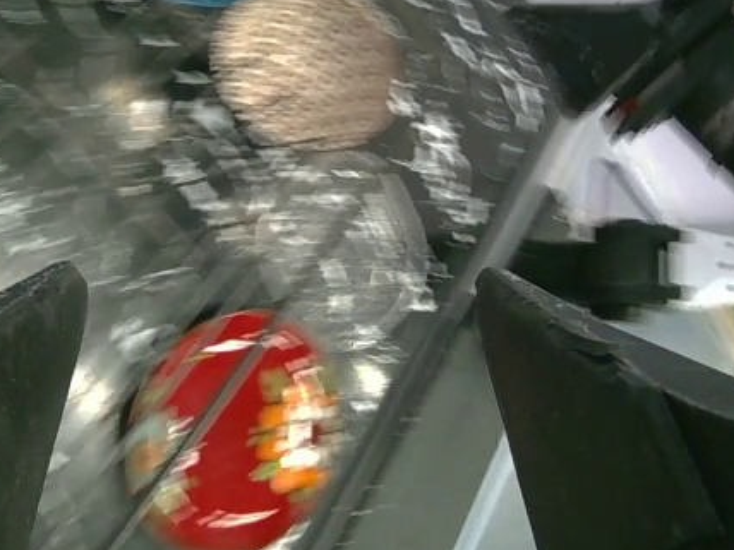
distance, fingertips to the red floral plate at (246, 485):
0.35 m
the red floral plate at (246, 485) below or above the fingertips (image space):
below
